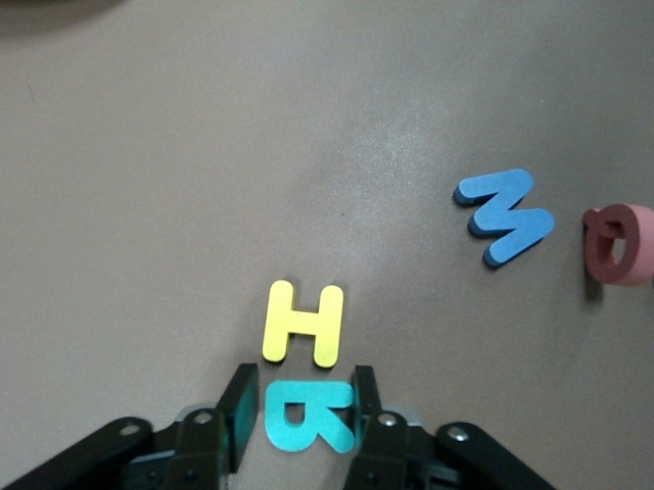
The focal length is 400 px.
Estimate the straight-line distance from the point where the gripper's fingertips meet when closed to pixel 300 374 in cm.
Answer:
1.4

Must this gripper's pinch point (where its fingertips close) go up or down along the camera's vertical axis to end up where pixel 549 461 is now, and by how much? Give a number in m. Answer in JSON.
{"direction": "down", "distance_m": 0.020}

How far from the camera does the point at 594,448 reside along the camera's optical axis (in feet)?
0.497

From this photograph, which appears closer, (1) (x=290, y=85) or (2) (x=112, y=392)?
(2) (x=112, y=392)

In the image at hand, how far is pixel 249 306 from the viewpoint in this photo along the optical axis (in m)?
0.164

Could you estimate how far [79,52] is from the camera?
190mm

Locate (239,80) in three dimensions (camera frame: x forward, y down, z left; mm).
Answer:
(186, -80, 43)

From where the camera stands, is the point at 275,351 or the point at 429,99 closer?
the point at 275,351

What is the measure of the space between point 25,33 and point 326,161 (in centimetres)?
16.2

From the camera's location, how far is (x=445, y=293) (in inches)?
6.48

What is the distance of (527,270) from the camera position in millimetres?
166

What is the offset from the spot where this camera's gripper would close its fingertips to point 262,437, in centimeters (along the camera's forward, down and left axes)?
(-1.1, 1.1, 1.6)

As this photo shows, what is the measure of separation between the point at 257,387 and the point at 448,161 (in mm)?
126

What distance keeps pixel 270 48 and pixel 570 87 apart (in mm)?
143

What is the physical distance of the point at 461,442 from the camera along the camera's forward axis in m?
0.105

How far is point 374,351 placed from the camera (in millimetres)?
160

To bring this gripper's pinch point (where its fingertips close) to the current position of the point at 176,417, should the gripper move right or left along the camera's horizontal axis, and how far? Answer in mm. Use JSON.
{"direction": "left", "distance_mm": 50}

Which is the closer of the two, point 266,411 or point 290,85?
point 266,411

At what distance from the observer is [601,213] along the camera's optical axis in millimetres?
159

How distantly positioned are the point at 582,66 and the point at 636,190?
64 millimetres

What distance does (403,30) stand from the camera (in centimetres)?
19.1

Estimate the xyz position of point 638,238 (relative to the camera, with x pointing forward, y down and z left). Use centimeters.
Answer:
(13.7, -0.4, -10.8)

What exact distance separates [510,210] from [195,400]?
15.0 centimetres

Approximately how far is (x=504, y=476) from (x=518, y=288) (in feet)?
0.294

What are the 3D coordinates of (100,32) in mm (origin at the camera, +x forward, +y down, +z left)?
(192, -106, 112)
